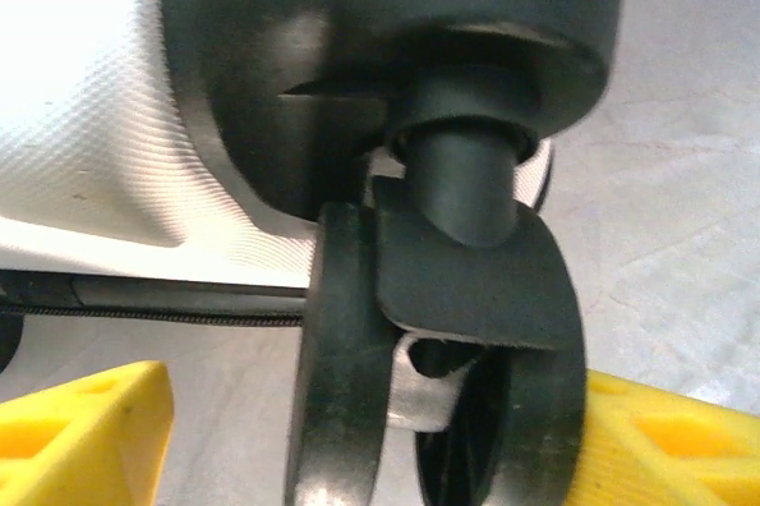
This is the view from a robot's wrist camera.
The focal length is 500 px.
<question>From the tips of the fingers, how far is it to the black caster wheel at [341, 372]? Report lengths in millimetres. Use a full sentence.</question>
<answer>From the fingertips, the distance to the black caster wheel at [341, 372] comes to 28 mm.</answer>
